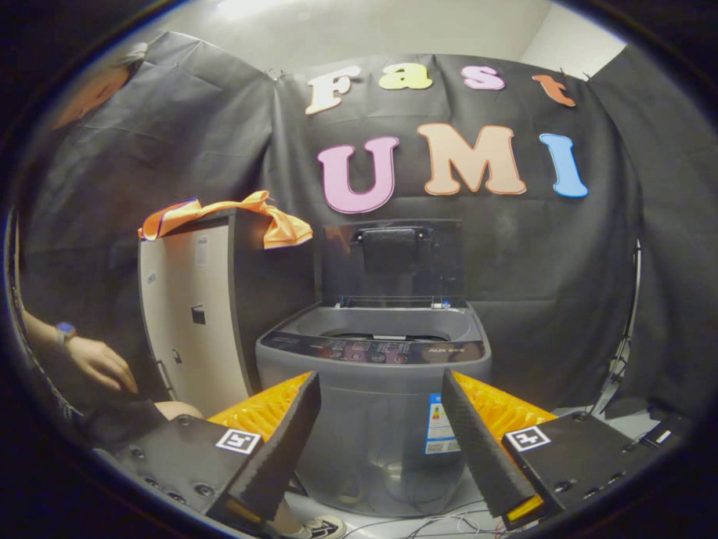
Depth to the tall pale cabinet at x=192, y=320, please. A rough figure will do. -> Approx. 15 in.
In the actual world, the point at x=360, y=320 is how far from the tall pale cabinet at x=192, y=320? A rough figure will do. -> Approx. 13 in.
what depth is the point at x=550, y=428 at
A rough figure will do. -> Approx. 2 in.
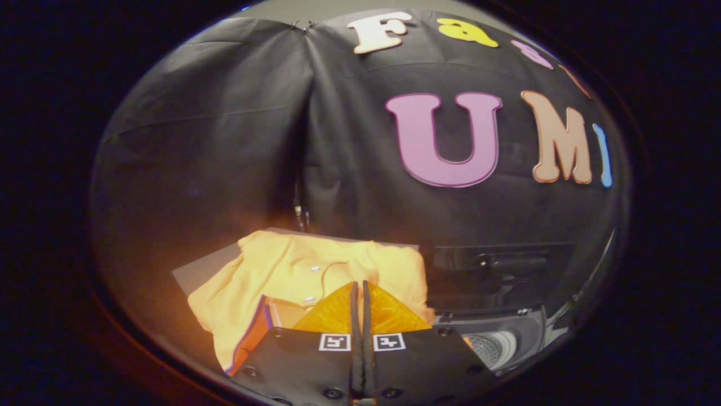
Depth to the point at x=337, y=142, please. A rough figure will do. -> Approx. 20 in.
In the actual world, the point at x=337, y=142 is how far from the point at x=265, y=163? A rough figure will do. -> Approx. 9 in.
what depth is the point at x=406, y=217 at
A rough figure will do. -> Approx. 21 in.
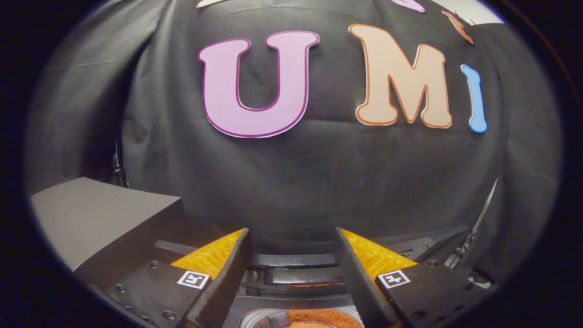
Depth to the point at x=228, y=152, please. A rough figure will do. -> Approx. 17 in.
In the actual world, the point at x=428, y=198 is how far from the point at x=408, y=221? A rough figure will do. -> Approx. 4 in.
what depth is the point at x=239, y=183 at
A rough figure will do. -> Approx. 18 in.
